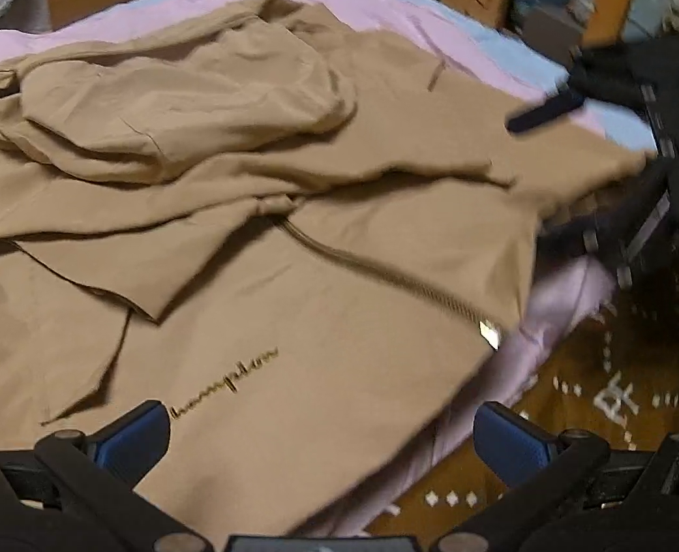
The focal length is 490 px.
The depth at the brown patterned rug located at (675, 391) is 0.237 meters.
Taking depth into account, the tan zip-up hooded jacket located at (200, 201) and pixel (332, 329) are 0.125 meters apart.
Of the two, pixel (280, 524) and pixel (332, 329), the farther is pixel (332, 329).
Of pixel (308, 460) and the tan zip-up hooded jacket located at (200, 201), the one nearer the lens is pixel (308, 460).
